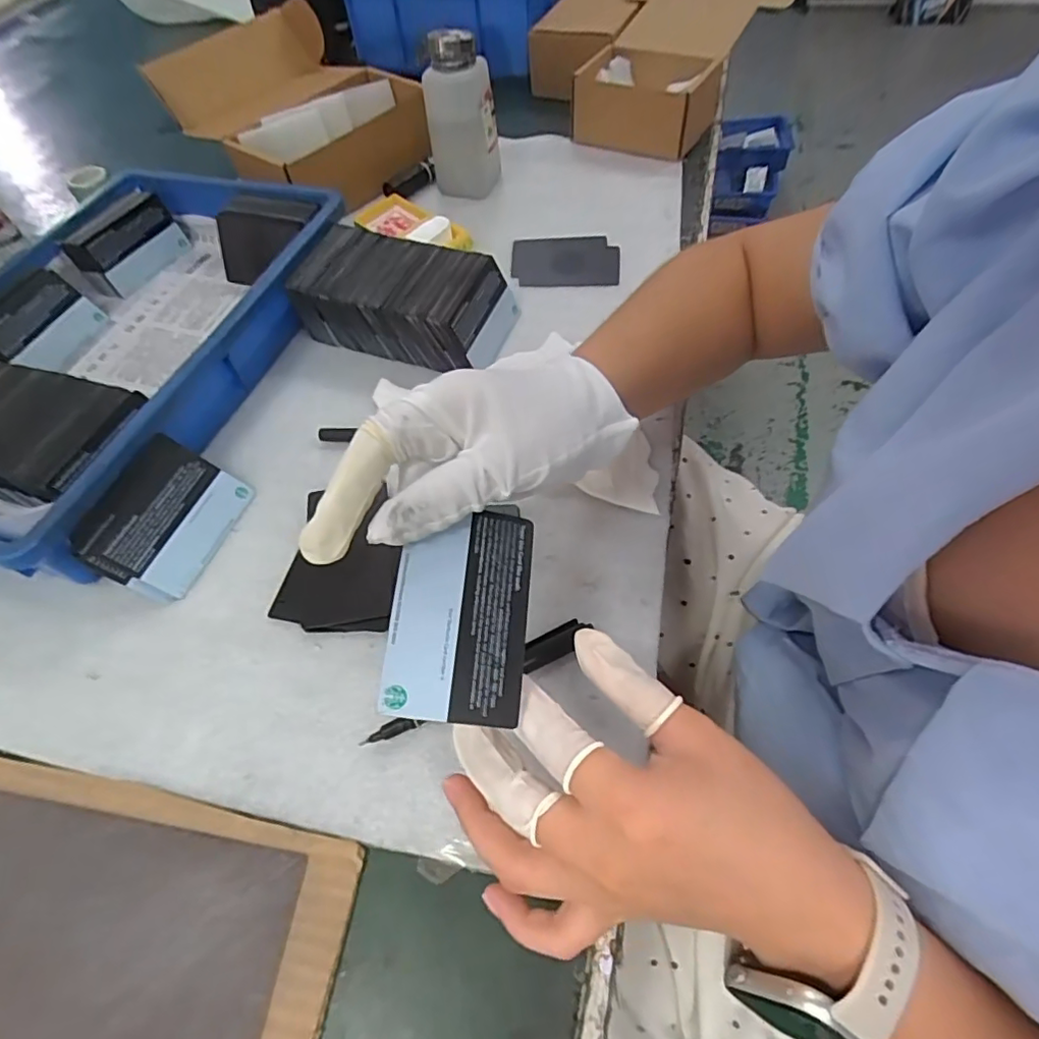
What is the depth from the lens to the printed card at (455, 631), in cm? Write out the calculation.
Edge pixels: (487, 508), (469, 725)
Physical size across the line of sight: about 8.6 cm
Size in pixels = sqrt((487 - 469)^2 + (725 - 508)^2) = 218 px
Focal length: about 580 px
Distance = focal length * physical size / size in pixels = 580 * 8.6 / 218 = 22.9 cm
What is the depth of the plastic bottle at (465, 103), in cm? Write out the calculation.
Edge pixels: (448, 28), (472, 199)
Physical size across the line of sight: about 16.3 cm
Size in pixels = sqrt((472 - 448)^2 + (199 - 28)^2) = 173 px
Distance = focal length * physical size / size in pixels = 580 * 16.3 / 173 = 54.6 cm
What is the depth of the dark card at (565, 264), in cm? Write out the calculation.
Edge pixels: (510, 262), (620, 261)
Physical size across the line of sight: about 9.8 cm
Size in pixels = sqrt((620 - 510)^2 + (262 - 261)^2) = 110 px
Distance = focal length * physical size / size in pixels = 580 * 9.8 / 110 = 51.7 cm
